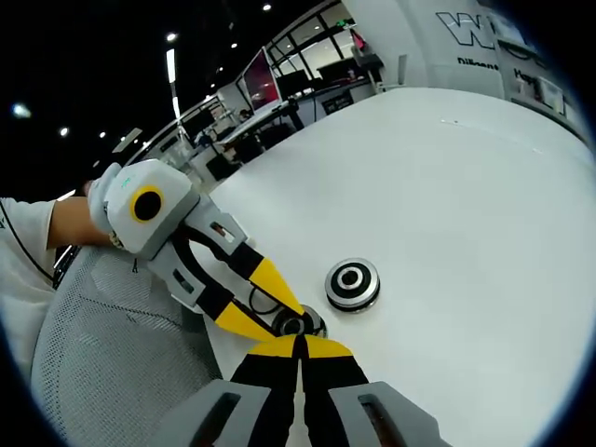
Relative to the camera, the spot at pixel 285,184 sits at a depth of 0.347 m.
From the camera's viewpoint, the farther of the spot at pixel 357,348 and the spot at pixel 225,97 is the spot at pixel 225,97.
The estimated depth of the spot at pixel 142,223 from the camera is 0.110 m.
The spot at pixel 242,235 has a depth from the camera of 0.148 m.
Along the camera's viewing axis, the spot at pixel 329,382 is 0.060 m out.
